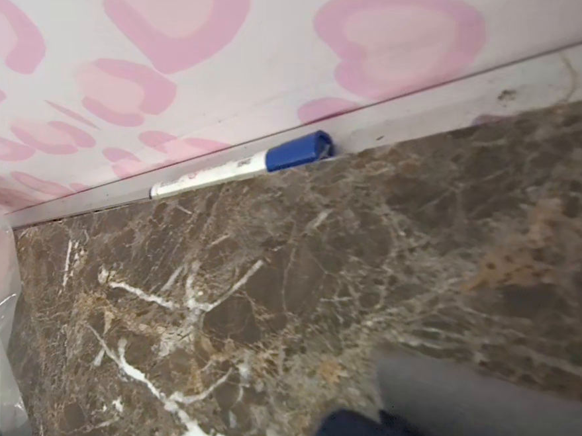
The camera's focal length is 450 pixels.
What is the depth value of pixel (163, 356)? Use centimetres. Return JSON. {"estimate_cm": 23.5}
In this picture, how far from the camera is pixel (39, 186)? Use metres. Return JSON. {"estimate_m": 0.425}
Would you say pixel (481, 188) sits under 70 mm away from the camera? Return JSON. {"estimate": false}
